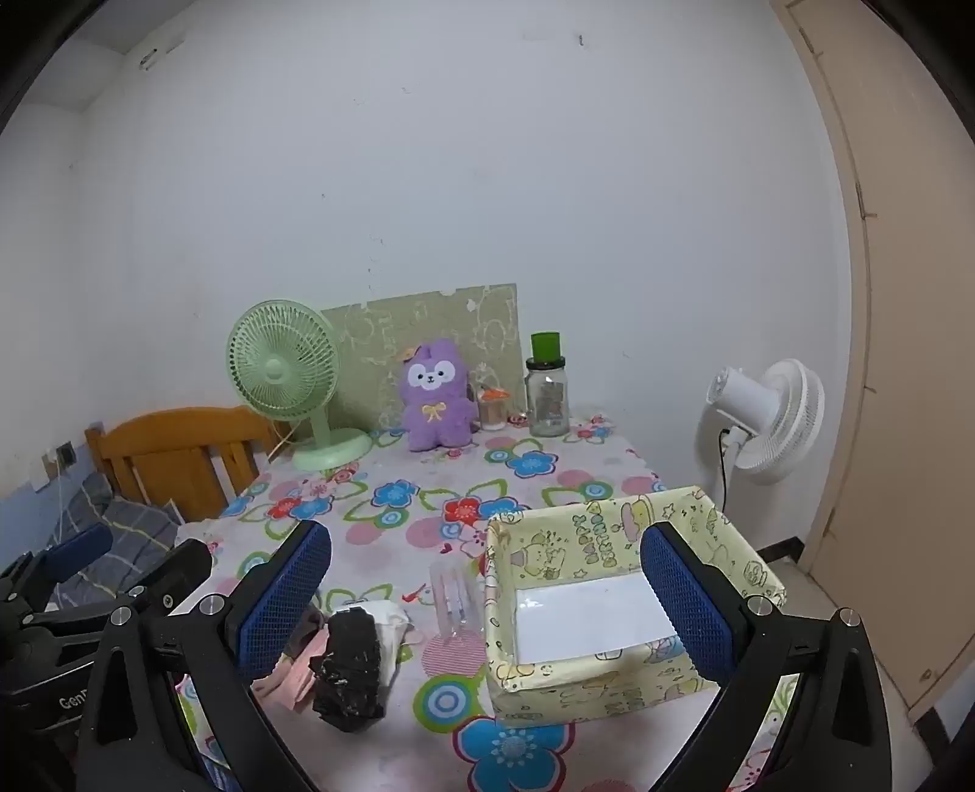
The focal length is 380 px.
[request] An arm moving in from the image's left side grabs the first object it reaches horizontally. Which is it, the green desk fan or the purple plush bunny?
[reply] The green desk fan.
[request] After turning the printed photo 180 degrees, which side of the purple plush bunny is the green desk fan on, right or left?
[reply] Right.
